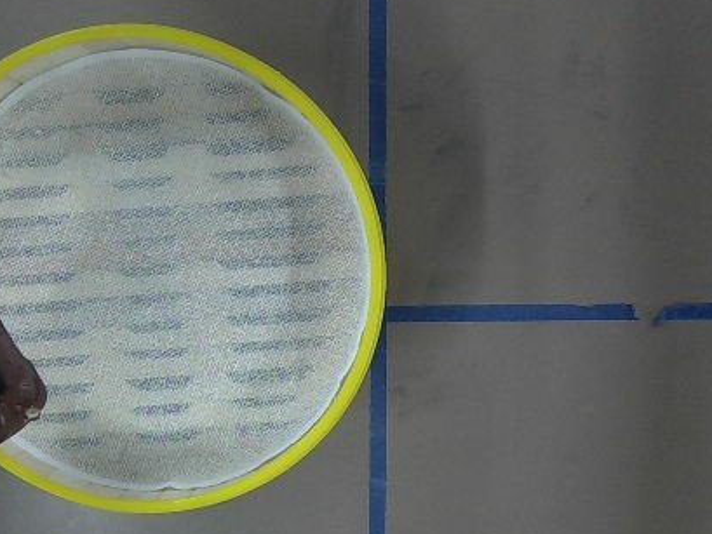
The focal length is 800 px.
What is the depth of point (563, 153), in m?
0.47
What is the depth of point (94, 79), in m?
0.38
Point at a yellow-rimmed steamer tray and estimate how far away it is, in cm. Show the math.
Position in the image: (161, 214)
Opposite edges: (17, 53), (274, 475)
Apparent span = sqrt((274 - 17)^2 + (475 - 53)^2) = 494 px
Real span: about 22.5 cm
Distance from the camera = focal length * real span / apparent span = 800 * 22.5 / 494 = 36.4 cm
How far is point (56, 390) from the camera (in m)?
0.40
